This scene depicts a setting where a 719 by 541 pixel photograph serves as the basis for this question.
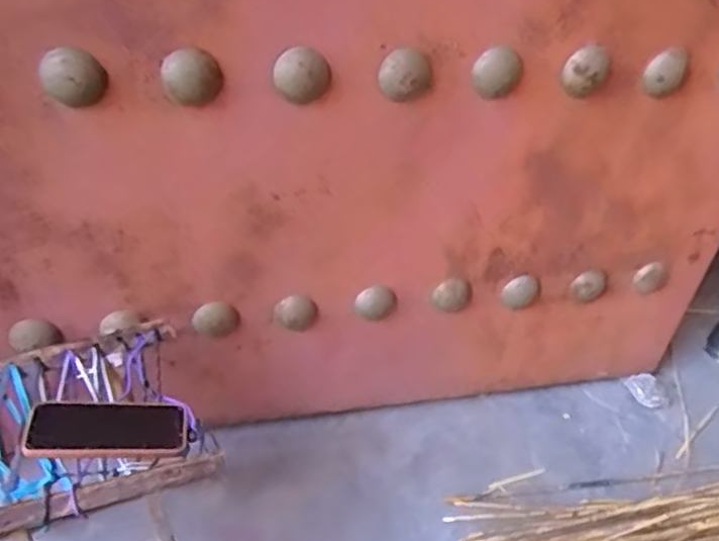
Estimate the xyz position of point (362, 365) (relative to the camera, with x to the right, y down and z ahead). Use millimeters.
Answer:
(4, 153, 1079)

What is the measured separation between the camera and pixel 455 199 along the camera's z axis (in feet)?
2.99

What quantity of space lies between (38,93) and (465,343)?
0.70 m

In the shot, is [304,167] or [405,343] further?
[405,343]

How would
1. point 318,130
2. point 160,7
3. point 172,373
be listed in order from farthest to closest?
point 172,373
point 318,130
point 160,7

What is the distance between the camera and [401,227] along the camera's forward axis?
3.041 feet

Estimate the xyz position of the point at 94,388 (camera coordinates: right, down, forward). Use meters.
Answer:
(-0.322, 0.144, 0.822)

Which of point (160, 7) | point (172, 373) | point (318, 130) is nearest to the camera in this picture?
point (160, 7)

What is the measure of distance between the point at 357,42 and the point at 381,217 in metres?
0.23

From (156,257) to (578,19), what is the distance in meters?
0.59

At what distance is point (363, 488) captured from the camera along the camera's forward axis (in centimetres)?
105.3

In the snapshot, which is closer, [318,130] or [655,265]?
[318,130]

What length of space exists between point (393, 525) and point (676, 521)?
423 mm

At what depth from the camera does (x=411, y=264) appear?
976mm

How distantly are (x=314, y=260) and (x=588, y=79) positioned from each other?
418mm

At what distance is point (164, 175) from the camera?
2.669ft

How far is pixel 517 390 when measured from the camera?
4.075 feet

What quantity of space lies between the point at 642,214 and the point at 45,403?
854 millimetres

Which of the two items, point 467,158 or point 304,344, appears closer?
point 467,158

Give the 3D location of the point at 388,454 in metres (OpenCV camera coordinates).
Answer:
(0.048, 0.306, 1.107)

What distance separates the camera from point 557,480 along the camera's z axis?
1.09 meters

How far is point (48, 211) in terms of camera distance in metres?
0.82

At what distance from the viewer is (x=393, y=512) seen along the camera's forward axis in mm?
1020
